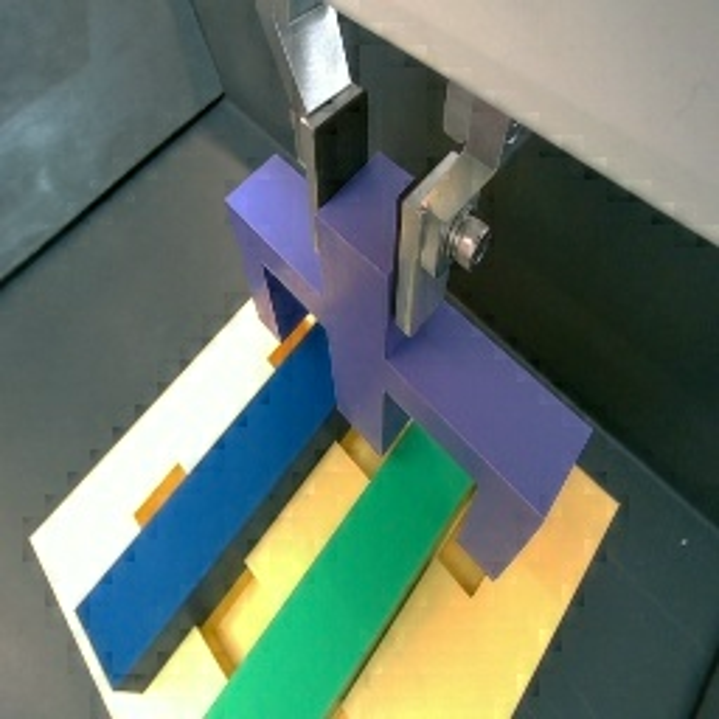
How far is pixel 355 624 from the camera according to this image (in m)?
0.190

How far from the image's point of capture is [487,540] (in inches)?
7.01

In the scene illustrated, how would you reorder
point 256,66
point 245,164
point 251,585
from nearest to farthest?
point 251,585 < point 256,66 < point 245,164

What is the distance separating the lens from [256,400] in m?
0.236

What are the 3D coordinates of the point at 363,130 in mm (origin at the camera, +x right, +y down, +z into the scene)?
(4, -57, 145)

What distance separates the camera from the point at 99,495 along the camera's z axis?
0.250 metres

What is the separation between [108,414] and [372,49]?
0.901ft

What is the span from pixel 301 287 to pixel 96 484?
16.4cm

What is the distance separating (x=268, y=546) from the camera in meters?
0.231

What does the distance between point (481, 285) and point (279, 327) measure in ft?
0.514

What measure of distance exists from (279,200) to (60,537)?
188 millimetres

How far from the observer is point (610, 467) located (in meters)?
0.286

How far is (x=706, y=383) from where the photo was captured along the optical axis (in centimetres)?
22.6

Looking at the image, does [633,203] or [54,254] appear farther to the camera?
[54,254]

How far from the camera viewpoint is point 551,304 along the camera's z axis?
0.277m

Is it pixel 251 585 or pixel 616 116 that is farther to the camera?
pixel 251 585

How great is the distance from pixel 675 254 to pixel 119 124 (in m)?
0.463

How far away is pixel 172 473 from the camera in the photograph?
0.835 feet

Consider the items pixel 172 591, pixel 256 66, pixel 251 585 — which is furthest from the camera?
pixel 256 66

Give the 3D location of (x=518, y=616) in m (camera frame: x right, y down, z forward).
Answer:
(0.080, 0.093, 0.209)

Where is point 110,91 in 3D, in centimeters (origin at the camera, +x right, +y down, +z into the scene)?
(-23.5, -19.7, 42.5)

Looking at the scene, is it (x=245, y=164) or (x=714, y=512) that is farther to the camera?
(x=245, y=164)

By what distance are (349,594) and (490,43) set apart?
0.174m
